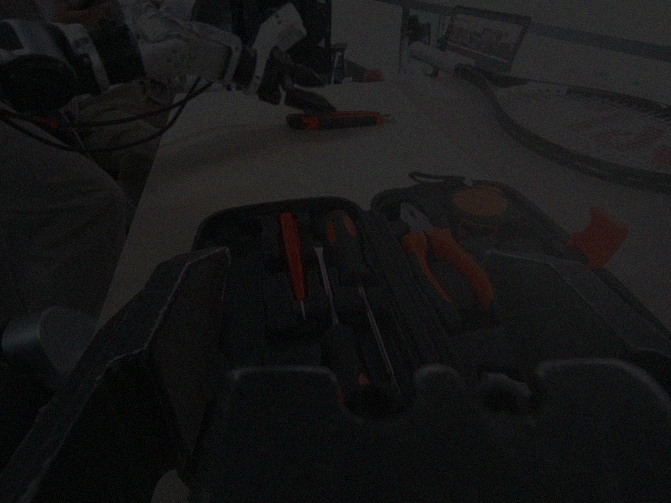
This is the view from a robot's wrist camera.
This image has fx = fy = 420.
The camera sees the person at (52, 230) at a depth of 0.732 meters.
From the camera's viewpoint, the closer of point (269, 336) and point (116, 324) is point (116, 324).
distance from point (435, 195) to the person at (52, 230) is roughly 0.687 meters
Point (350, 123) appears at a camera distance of 0.589 meters.
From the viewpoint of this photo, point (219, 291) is 0.095 meters away.
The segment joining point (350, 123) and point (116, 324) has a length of 0.561 meters.
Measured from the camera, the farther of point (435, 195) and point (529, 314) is point (435, 195).
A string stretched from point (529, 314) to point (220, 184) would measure 0.414 meters.
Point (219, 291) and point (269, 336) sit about 0.181 meters from each other.
